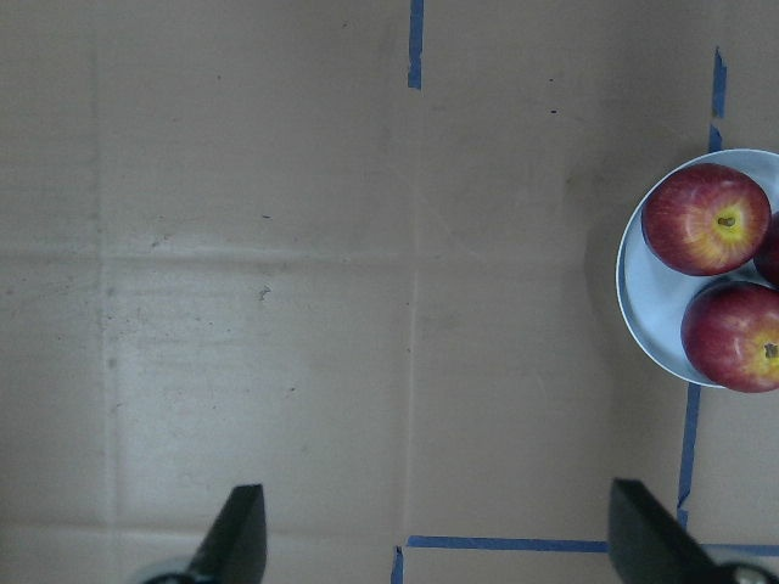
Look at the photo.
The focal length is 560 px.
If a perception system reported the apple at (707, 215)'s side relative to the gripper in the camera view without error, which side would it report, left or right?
Right.
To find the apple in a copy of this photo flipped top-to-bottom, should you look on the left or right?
Right.
